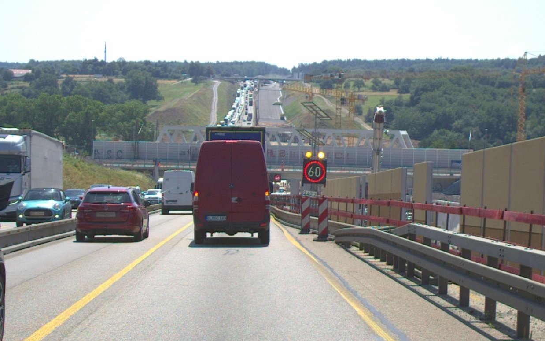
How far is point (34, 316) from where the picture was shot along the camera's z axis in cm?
1703

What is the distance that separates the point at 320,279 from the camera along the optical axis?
24119mm

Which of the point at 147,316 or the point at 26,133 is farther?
the point at 26,133

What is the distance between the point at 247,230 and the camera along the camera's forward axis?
3871 cm

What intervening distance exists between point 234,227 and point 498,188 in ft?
44.2

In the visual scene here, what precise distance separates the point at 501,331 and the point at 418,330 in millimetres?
887

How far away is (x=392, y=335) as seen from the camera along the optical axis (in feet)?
50.6

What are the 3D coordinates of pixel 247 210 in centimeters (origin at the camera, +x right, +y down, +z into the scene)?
(-62, 99, 3735)

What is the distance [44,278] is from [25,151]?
1667 inches

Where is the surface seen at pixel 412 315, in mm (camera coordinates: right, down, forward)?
(1649, 1692, 17763)

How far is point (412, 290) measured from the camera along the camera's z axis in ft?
70.9

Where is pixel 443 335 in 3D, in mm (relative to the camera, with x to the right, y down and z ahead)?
(1748, 1670, 15353)

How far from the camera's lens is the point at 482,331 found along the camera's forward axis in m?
16.0

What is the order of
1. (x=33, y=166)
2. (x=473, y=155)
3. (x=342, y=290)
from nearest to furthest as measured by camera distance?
1. (x=342, y=290)
2. (x=473, y=155)
3. (x=33, y=166)

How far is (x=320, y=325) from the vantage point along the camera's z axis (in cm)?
1639

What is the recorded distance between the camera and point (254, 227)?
37353 millimetres

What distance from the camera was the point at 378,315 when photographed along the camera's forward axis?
58.1ft

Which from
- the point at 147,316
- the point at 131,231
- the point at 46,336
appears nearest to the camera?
the point at 46,336

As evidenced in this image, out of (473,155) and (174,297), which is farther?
(473,155)

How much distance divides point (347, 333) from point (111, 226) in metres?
24.1

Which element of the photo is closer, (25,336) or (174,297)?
(25,336)

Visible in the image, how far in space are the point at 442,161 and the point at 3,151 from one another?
746 inches

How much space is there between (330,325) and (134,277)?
8.25 meters
